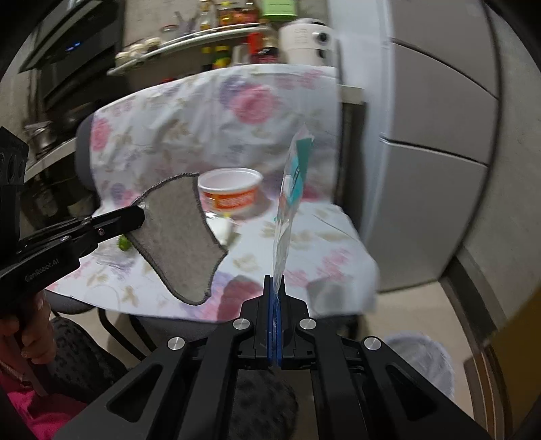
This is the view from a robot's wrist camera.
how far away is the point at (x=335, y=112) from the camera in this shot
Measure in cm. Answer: 41.9 cm
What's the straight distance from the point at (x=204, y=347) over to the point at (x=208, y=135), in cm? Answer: 49.7 cm
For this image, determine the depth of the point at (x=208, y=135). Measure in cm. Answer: 45.9 cm
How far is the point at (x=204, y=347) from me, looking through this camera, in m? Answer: 0.068 m
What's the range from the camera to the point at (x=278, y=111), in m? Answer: 0.436 m
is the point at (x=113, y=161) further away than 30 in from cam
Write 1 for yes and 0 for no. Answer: 0
